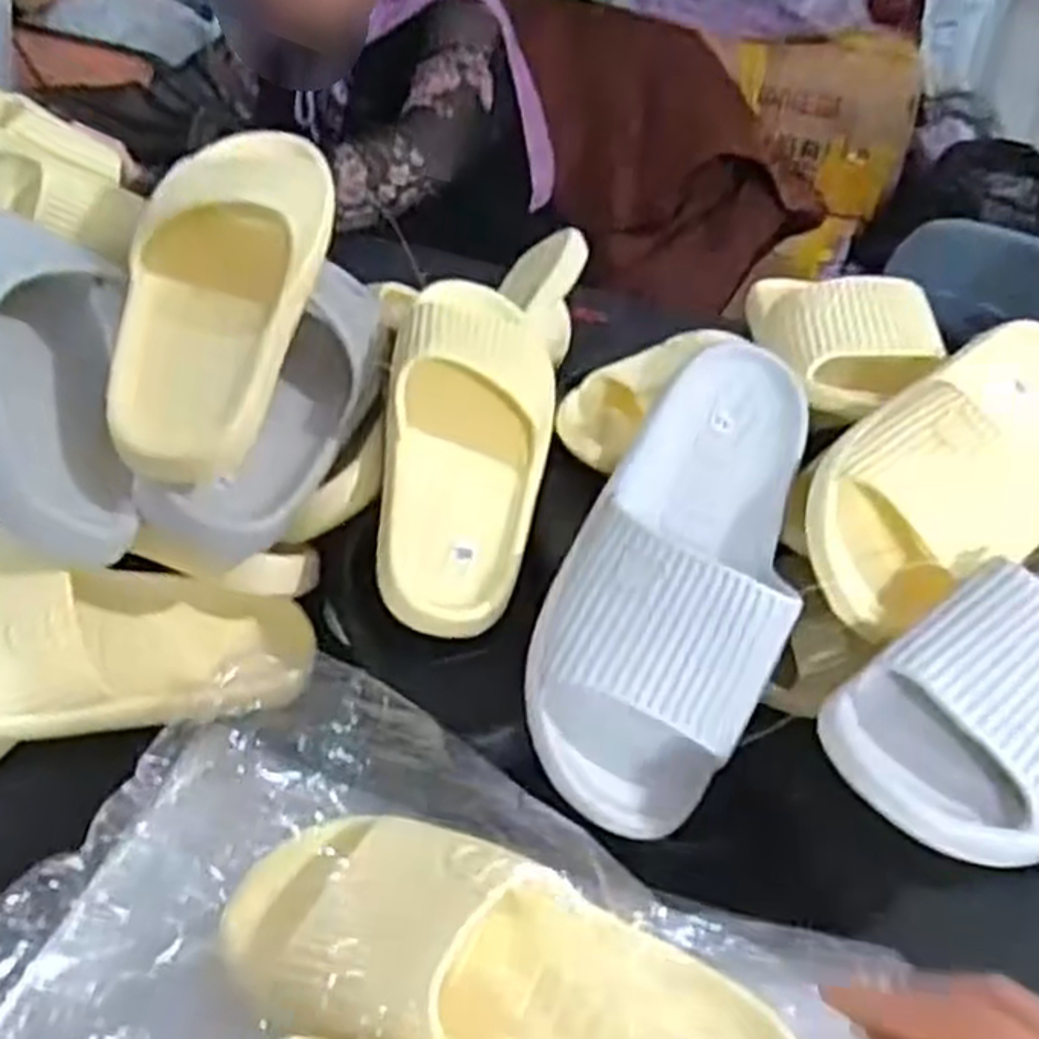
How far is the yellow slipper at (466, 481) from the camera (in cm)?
60.4
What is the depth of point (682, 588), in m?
0.522
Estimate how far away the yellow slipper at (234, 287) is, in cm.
58.1
